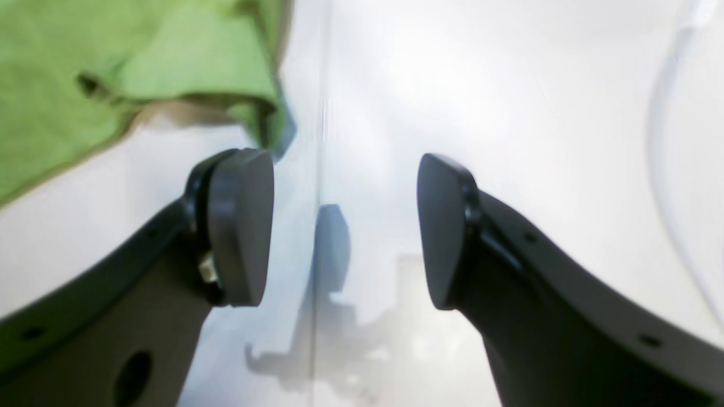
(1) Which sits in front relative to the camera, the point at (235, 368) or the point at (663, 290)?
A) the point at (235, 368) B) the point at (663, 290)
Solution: B)
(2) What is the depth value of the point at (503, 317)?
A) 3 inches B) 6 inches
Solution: A)
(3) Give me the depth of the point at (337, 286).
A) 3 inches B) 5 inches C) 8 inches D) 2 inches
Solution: C)
